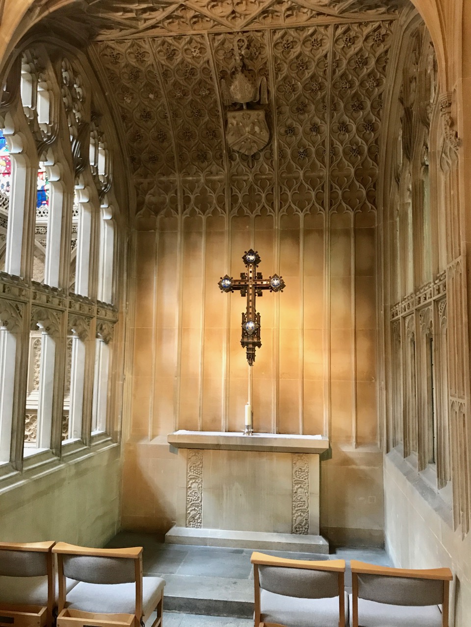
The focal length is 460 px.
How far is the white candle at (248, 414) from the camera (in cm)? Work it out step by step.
Edge pixels: (248, 402), (248, 426)
Real size ≈ 28.8 cm
Size in pixels = 426 - 402 = 24 px
Distance from the camera = focal length * real size / size in pixels = 460 * 28.8 / 24 = 552.0 cm
